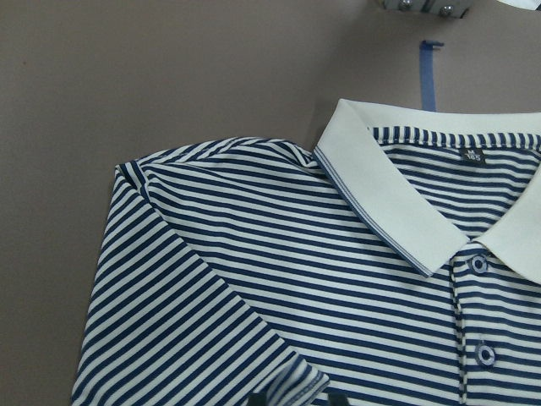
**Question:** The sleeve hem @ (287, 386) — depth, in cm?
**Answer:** 19.2 cm

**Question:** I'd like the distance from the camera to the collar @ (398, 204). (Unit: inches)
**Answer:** 9.1 in

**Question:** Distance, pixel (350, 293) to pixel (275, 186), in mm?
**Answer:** 75 mm

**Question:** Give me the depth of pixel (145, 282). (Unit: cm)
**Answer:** 20.6 cm

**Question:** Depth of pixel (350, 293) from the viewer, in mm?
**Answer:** 215 mm

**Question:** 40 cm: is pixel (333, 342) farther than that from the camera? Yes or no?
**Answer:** No

